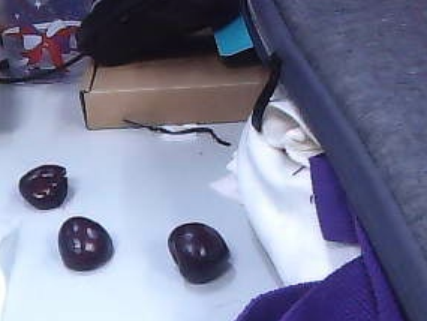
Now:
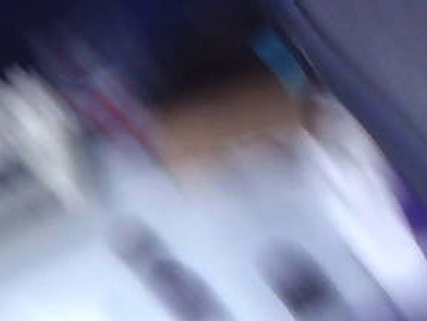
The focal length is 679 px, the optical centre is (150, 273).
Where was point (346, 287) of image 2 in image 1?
[242, 256]
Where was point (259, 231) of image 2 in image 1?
[167, 185]
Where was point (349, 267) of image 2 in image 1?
[249, 239]
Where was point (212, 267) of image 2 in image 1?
[111, 209]
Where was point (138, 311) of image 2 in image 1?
[25, 235]
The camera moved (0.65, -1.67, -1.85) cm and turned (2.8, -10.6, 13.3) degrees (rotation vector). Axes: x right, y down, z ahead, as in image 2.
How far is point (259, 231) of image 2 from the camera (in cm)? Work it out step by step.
Match in image 1: (167, 185)
Lens distortion: small
Corrected for the turn = (167, 185) rotated by (-2.8, 10.6, -13.3) degrees = (276, 201)
Parallax in y = 201 - 231 = -30 px
Pixels from centre = 201 - 273 = -72 px
Depth = (focal length * move down - pixels from centre * move ahead) / parallax = (679 * (-1.67) - (-72) * (-1.85)) / (-30) = (-1133.93 - 133.2) / (-30) = -1267.13 / (-30) = 42.2 cm
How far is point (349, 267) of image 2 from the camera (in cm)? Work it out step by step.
Match in image 1: (249, 239)
Lens distortion: small
Corrected for the turn = (249, 239) rotated by (-2.8, 10.6, -13.3) degrees = (374, 233)
Parallax in y = 233 - 267 = -34 px
Pixels from centre = 233 - 273 = -40 px
Depth = (focal length * move down - pixels from centre * move ahead) / parallax = (679 * (-1.67) - (-40) * (-1.85)) / (-34) = (-1133.93 - 74) / (-34) = -1207.93 / (-34) = 35.5 cm
